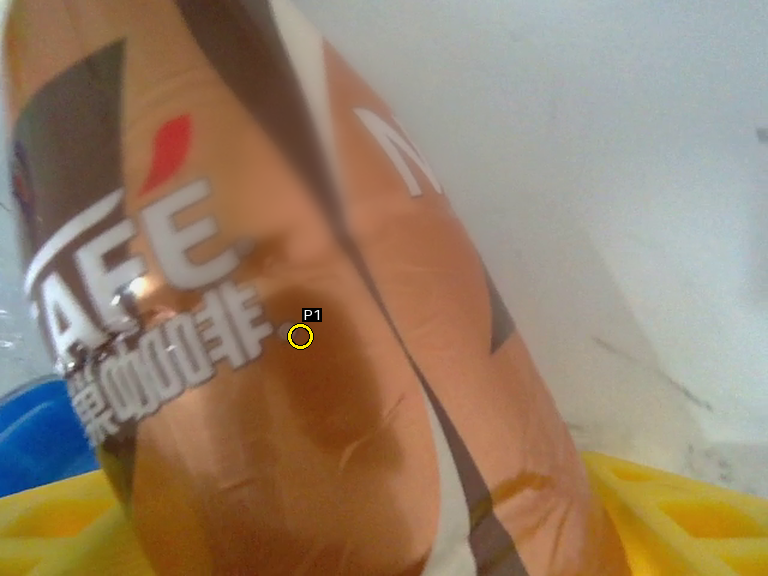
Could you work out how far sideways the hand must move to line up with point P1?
left: 10 mm
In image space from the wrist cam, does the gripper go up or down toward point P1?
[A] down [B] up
B
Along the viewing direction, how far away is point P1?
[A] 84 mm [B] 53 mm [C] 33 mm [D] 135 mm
B
